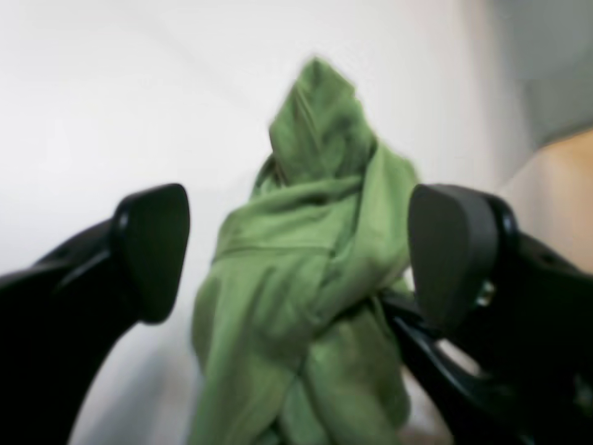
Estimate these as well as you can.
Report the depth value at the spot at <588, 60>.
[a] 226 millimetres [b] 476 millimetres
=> [b]
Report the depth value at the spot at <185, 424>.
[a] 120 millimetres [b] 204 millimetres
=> [b]
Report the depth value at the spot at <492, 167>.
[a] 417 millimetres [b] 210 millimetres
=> [a]
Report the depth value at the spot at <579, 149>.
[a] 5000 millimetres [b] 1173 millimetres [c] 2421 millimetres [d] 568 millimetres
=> [d]
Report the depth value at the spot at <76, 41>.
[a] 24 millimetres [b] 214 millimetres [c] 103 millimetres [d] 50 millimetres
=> [b]
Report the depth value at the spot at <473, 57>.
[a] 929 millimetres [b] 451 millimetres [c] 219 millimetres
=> [b]
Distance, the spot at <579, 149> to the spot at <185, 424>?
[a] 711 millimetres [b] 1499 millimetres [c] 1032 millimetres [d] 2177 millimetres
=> [a]
